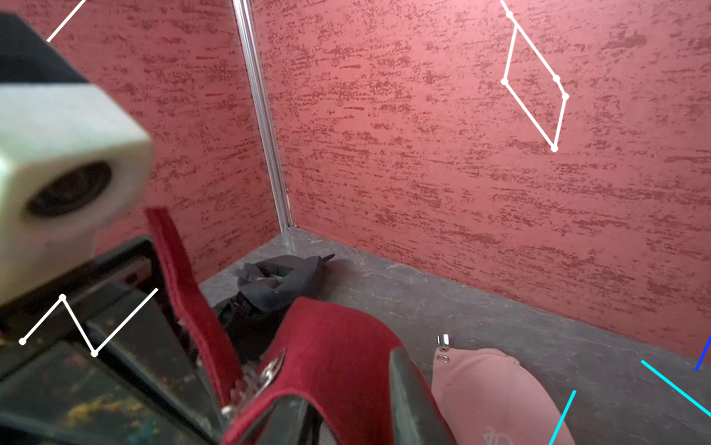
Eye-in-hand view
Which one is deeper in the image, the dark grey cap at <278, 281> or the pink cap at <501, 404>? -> dark grey cap
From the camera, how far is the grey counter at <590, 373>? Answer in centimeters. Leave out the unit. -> 48.1
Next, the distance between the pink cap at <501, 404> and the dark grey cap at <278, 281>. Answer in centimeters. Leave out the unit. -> 43.0
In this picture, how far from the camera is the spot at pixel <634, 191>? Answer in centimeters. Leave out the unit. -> 43.5
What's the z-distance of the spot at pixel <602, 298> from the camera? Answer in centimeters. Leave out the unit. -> 52.5
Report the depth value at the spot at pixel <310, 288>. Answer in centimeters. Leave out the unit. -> 62.0
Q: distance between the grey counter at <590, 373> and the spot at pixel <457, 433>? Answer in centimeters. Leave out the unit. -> 27.4
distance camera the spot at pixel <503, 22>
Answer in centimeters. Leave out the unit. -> 43.9
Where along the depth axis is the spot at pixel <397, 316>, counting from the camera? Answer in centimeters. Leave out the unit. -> 62.6
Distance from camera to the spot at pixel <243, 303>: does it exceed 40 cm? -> Yes.
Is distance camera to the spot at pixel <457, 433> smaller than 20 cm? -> No.
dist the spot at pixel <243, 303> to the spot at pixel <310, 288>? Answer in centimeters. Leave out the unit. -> 14.1
